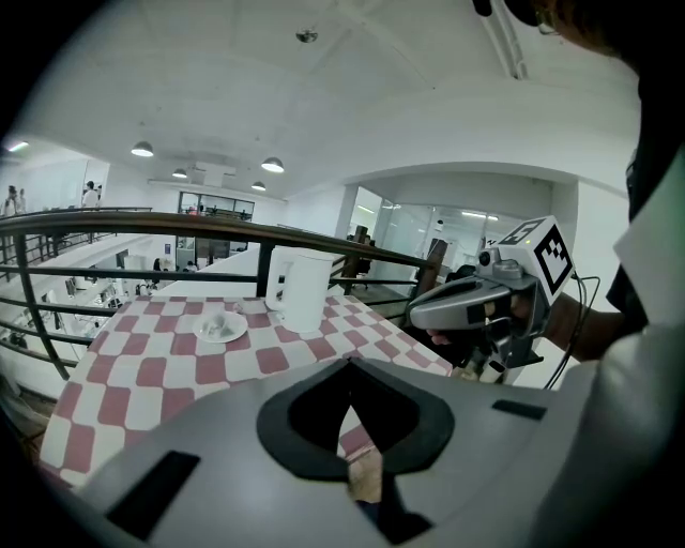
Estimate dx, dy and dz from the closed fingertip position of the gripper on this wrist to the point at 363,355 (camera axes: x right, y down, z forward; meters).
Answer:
(0.046, 0.179, 0.333)

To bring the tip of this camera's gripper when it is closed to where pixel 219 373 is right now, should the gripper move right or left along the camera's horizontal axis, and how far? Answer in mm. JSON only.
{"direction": "left", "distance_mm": 271}

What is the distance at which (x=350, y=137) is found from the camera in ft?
8.39

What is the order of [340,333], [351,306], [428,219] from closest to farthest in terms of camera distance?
[340,333] → [351,306] → [428,219]

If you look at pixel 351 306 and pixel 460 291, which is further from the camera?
pixel 351 306

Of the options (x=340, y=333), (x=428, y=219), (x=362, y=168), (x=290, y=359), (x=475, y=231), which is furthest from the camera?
(x=428, y=219)

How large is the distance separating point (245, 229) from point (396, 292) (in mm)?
3913

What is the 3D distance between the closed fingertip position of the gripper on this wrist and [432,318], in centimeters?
8.9

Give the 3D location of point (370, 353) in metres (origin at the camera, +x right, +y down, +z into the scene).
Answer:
(0.078, 0.233, 0.458)

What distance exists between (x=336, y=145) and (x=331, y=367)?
13.094ft

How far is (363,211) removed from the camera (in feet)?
13.39

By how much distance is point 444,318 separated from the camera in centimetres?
14.1

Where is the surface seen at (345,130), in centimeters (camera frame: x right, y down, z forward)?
(0.3, -299.1, 261.1)

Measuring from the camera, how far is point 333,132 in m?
2.73

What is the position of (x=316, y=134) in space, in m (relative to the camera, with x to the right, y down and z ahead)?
(-0.635, -3.159, 2.855)

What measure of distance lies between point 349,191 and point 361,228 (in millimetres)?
1384

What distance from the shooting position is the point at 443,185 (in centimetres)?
293.6

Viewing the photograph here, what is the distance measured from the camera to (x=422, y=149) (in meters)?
1.61

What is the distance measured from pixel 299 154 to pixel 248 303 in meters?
4.74

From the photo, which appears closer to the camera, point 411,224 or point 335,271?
point 335,271

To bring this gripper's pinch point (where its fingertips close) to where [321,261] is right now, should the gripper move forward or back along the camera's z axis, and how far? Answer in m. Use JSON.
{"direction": "forward", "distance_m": 0.329}

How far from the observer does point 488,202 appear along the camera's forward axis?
93.97 inches

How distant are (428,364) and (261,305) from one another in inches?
24.39

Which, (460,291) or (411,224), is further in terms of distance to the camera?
(411,224)

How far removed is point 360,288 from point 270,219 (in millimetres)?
4685

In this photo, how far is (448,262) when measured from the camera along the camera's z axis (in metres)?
3.33

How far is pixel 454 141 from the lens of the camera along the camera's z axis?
1.28 metres
